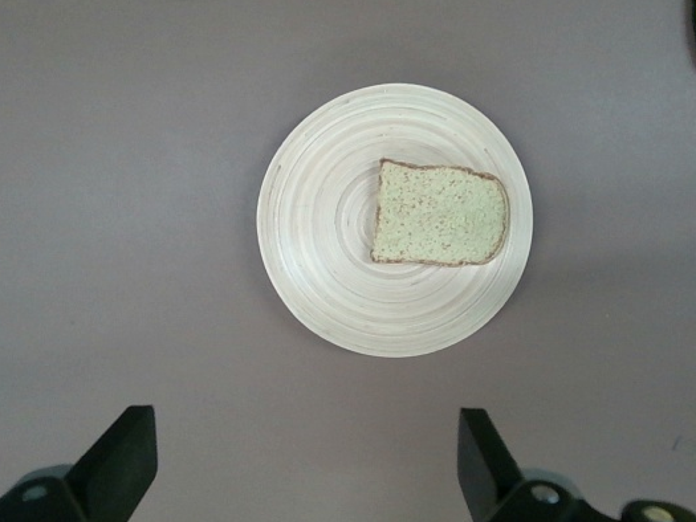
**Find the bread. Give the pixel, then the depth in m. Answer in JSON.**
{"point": [439, 215], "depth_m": 0.57}

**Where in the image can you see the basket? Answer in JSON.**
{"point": null}

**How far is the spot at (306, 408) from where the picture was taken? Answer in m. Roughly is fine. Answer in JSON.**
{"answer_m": 0.64}

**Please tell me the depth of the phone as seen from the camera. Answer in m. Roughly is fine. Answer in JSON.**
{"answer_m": null}

